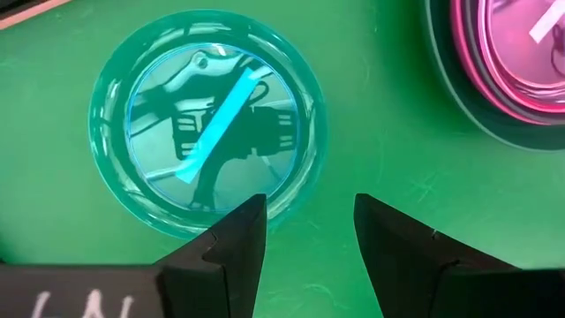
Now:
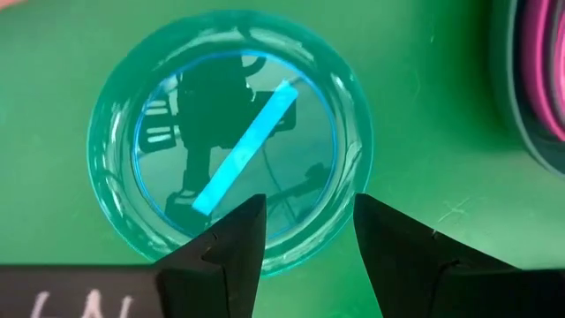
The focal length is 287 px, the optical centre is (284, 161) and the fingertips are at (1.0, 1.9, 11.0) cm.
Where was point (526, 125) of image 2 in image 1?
[465, 102]
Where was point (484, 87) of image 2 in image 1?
[428, 73]
